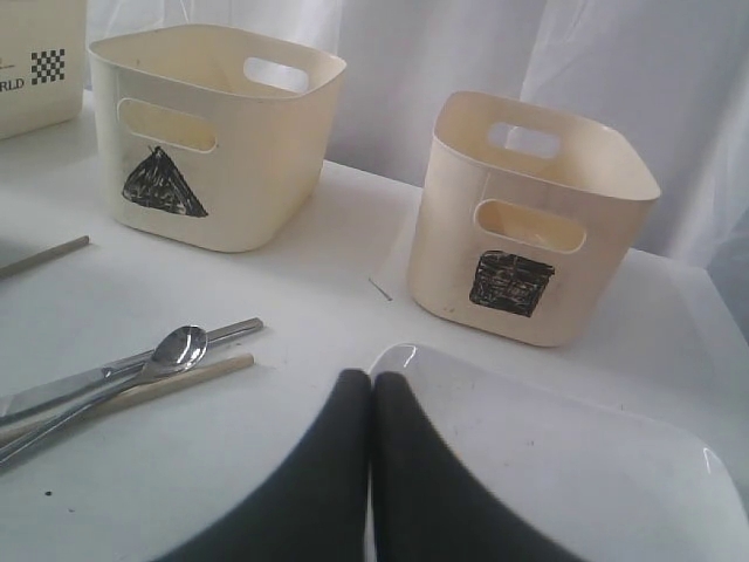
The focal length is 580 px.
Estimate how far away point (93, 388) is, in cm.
35.7
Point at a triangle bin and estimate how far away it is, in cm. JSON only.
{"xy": [212, 145], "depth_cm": 47.6}
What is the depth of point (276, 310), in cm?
47.0
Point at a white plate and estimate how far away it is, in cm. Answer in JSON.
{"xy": [562, 470], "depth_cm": 37.3}
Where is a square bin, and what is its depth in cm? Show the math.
Location: (527, 224)
Endpoints: (424, 193), (627, 250)
Apparent size = sqrt((627 - 424)^2 + (250 - 193)^2) = 211 px
Real size ≈ 15.0 cm
Depth = focal length * real size / apparent size = 580 * 15.0 / 211 = 41.2 cm
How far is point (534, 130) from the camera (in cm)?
61.2
